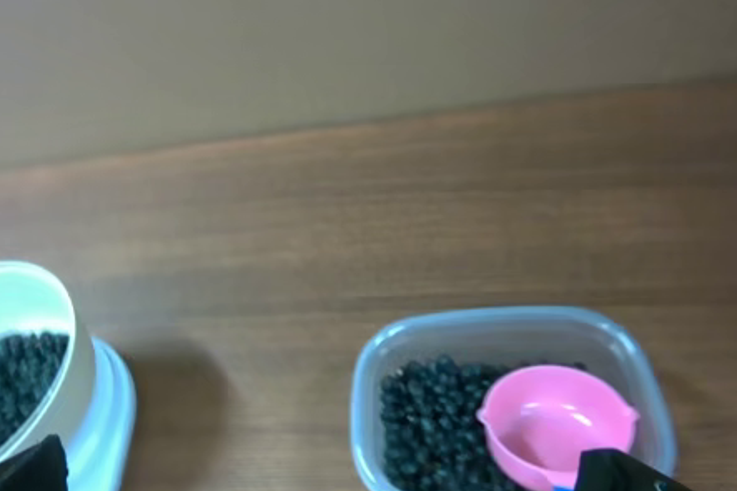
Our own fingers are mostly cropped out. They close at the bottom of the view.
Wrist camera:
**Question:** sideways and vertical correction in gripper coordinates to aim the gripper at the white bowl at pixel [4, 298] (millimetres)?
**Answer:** left by 242, then down by 109

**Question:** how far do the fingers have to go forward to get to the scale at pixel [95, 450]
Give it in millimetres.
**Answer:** 208

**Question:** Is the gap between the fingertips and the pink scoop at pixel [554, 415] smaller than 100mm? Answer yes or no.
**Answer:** no

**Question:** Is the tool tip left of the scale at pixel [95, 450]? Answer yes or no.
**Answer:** no

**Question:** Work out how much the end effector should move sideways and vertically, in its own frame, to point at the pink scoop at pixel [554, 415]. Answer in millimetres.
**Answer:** right by 131, then down by 134

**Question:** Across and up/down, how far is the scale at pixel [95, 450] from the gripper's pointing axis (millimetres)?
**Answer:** left by 159, then down by 187

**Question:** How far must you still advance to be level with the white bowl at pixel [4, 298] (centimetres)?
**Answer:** 28.0

